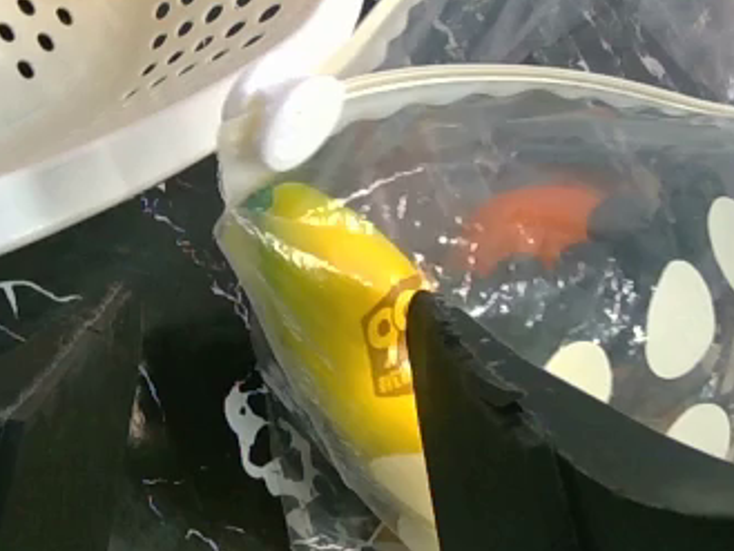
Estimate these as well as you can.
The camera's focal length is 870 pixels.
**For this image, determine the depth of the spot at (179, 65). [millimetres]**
232mm

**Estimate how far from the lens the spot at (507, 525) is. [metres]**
0.093m

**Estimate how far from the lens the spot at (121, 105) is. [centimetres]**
23.7cm

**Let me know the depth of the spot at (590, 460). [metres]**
0.083m

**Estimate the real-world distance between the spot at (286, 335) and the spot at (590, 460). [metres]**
0.096m

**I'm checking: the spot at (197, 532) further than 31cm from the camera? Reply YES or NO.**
NO

